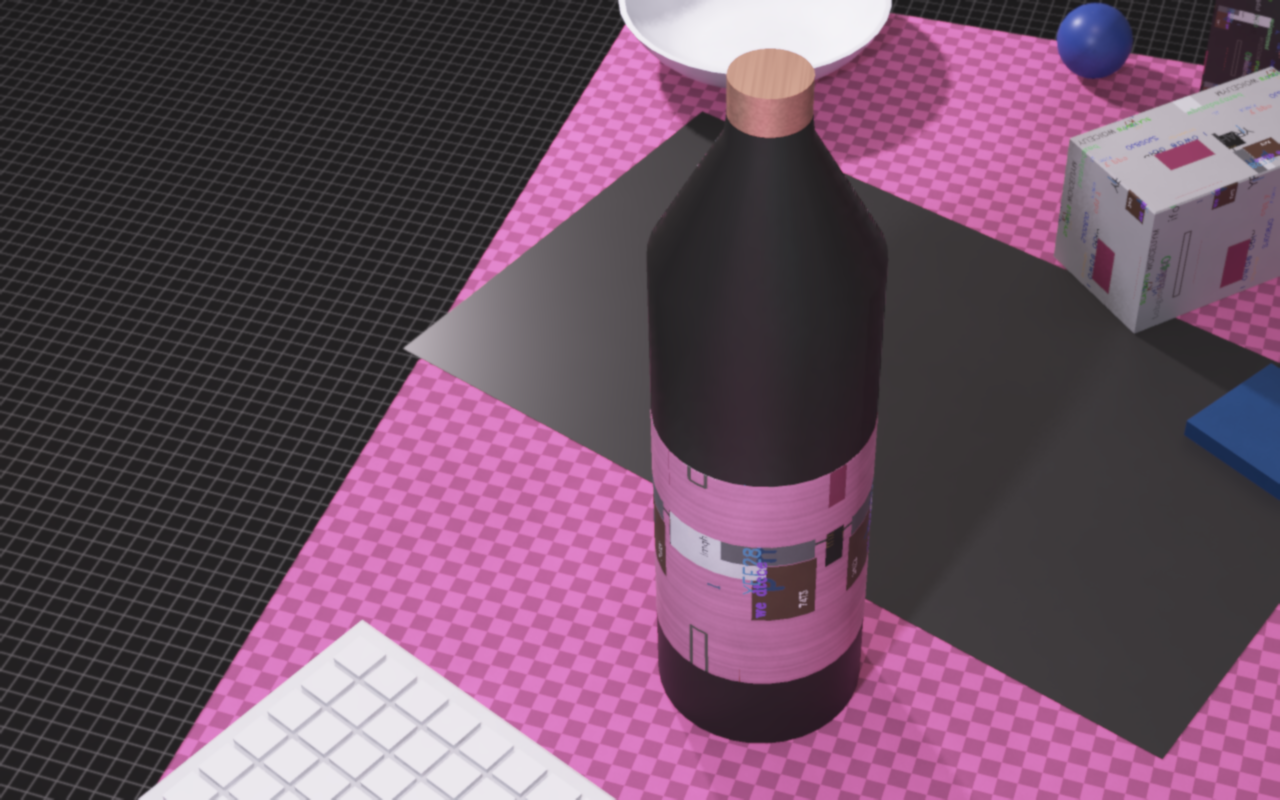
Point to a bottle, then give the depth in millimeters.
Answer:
[764,416], 793 millimeters

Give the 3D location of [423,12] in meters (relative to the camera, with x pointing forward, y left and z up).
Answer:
(2.978, 0.295, 0.527)

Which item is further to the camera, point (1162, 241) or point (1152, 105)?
point (1152, 105)

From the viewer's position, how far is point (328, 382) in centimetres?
244.3

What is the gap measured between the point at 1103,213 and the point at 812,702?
0.325 meters

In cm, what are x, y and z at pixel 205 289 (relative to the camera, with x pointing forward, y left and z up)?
(256.5, 50.9, 12.9)

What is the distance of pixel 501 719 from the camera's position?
921 mm

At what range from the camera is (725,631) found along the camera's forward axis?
0.879 metres

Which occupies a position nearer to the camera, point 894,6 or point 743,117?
point 743,117

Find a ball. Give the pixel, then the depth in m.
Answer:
(1094,41), 1.237 m

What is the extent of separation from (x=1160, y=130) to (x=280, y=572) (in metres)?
1.336

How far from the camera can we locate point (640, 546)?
39.72 inches

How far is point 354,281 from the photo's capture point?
8.429 feet

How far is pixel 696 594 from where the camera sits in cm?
87.4

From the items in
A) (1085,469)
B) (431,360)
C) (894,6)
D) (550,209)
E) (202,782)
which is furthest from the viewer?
(894,6)

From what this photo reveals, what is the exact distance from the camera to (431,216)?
265.4 centimetres

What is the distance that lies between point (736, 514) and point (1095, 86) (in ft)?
1.759

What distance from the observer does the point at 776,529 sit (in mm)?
834

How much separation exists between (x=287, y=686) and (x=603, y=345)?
265 mm
